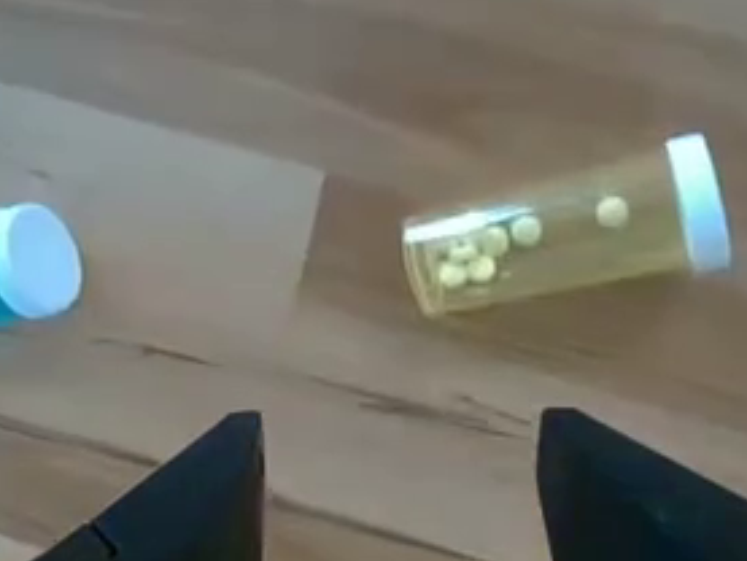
An arrow in the image starts at the blue bottle seen at [1, 276] and ends at the pale yellow bottle seen at [624, 222]. Ignoring vertical movement, which way does it point, right or left? -> right
To move the pale yellow bottle seen at [624, 222] closer to the middle of the picture, which way would it have to go, right or left? -> left
